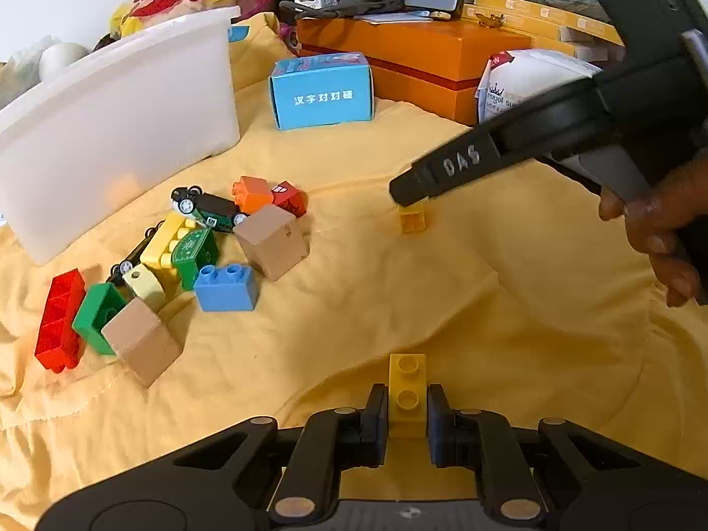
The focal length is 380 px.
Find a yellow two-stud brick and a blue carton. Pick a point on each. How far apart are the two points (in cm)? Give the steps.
Yellow two-stud brick: pixel (407, 389), depth ≈ 12.7 cm
Blue carton: pixel (321, 90), depth ≈ 31.3 cm
Difference across the image ≈ 24.7 cm
Depth difference = 31.3 - 12.7 = 18.6 cm
Total distance = √(difference across the image² + depth difference²) = √(24.7² + 18.6²) = 30.9 cm
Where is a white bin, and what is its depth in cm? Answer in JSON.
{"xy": [120, 123], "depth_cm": 21.0}
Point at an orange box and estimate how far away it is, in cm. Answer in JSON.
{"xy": [422, 62], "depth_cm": 32.3}
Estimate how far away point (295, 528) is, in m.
0.054
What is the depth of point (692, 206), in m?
0.099
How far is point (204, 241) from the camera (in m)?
0.197
